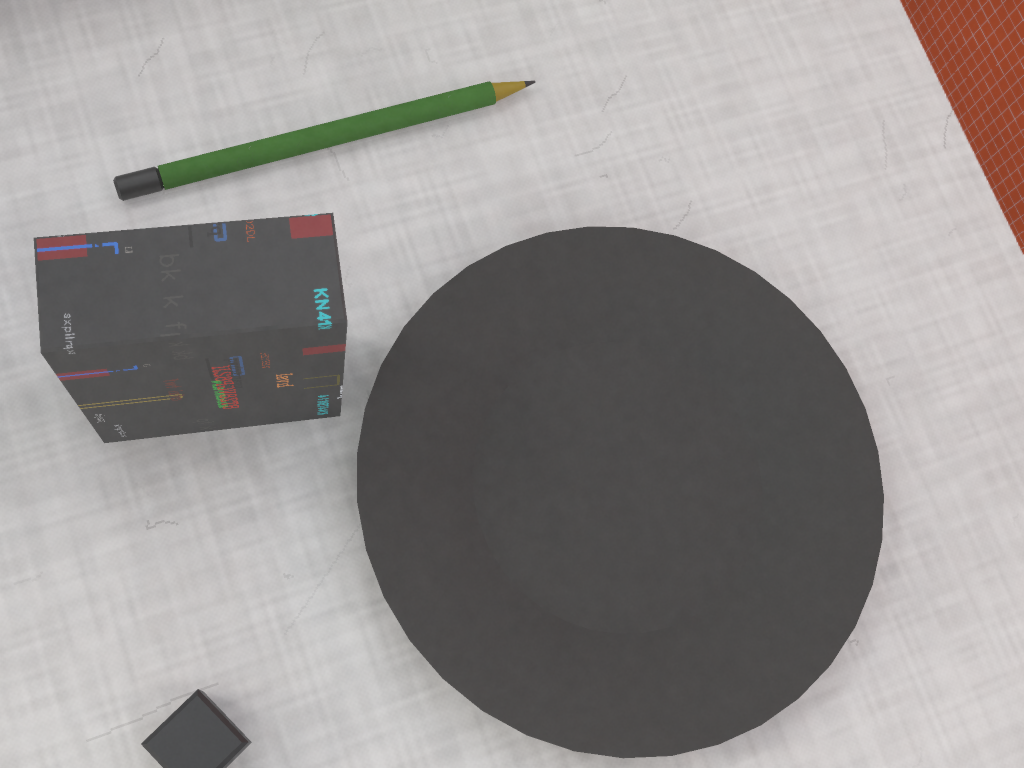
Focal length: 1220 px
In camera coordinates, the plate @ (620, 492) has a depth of 0.392 m.
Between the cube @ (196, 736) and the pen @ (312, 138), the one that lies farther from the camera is the pen.
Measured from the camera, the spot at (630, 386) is 0.403 m away.
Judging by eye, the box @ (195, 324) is 0.295 m from the camera.
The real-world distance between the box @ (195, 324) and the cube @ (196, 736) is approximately 0.120 m.
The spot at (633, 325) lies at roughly 0.407 m from the camera.
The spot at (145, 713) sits 0.356 m from the camera.
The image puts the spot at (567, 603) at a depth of 0.380 m.
